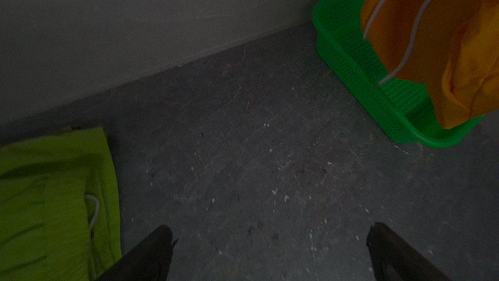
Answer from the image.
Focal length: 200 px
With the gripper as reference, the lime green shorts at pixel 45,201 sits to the left.
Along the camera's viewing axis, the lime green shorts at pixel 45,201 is 0.280 metres out.
